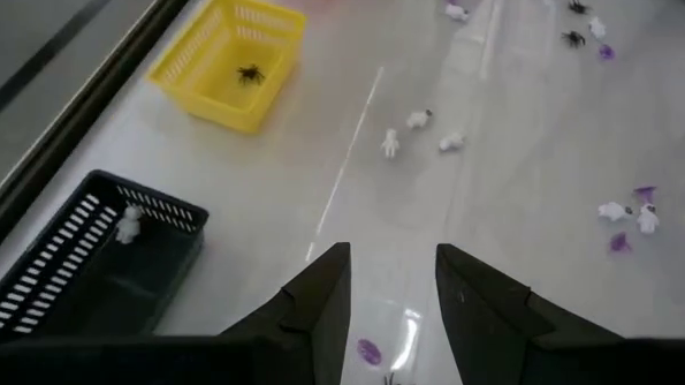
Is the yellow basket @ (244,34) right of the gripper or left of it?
Left.

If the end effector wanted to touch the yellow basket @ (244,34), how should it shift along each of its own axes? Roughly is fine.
Left: 16 cm, up: 9 cm, forward: 40 cm.

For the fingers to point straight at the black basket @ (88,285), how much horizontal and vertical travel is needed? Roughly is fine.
Left: 25 cm, down: 13 cm.

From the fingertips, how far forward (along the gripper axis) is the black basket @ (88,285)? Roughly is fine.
18 cm.

